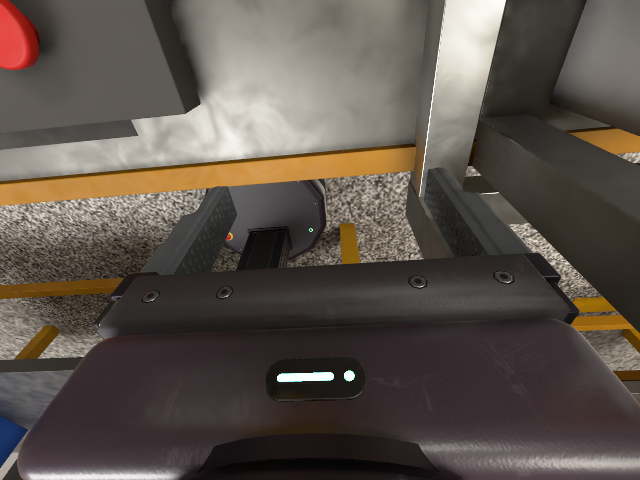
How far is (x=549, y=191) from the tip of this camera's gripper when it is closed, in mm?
215

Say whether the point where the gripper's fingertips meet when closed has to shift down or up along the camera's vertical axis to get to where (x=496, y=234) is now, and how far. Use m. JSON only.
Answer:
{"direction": "down", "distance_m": 0.025}

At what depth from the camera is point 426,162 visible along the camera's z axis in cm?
34.5

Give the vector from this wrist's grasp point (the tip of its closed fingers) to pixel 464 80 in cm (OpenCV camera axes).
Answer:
(14.6, -13.8, 12.9)

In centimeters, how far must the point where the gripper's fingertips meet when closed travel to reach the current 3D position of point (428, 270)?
9.8

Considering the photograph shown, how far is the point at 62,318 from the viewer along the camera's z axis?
6.829ft

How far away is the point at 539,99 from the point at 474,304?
1.335ft

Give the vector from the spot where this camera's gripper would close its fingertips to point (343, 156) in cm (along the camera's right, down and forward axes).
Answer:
(2.8, -8.6, 21.8)

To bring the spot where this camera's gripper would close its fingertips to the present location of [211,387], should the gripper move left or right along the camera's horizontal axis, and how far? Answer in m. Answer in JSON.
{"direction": "left", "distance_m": 0.025}

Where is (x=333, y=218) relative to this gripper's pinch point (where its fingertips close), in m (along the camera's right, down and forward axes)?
(0.068, -0.087, 1.326)

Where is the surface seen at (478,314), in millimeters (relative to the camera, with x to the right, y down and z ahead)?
(35, 16, 62)

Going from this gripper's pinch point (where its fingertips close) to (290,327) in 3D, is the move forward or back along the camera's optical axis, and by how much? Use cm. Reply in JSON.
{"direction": "back", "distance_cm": 9.6}

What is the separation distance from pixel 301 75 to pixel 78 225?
179.3cm

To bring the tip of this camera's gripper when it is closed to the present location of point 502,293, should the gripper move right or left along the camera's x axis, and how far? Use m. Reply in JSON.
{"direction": "right", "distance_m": 0.039}

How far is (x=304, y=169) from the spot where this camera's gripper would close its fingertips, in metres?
0.24

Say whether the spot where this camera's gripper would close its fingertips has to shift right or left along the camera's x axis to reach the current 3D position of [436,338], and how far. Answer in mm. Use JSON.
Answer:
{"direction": "right", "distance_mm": 20}

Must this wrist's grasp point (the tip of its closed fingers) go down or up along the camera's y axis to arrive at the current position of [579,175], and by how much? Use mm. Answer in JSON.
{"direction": "up", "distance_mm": 24}

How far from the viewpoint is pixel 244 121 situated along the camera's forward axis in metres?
0.37

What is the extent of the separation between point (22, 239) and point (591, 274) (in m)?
2.38

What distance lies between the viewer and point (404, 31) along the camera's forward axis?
30.7 cm
